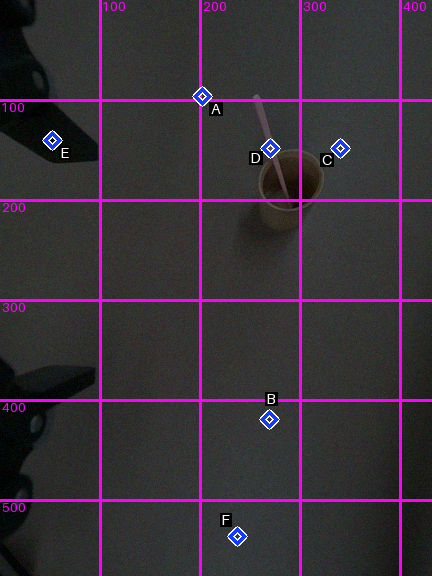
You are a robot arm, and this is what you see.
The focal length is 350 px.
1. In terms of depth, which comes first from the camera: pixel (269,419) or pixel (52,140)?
pixel (52,140)
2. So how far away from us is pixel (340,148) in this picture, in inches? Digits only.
22.0
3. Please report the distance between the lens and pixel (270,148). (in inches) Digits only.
16.8
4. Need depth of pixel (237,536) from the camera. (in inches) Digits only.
22.3
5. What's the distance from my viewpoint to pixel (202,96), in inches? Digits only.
23.0
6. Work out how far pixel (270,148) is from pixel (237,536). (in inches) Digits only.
23.5
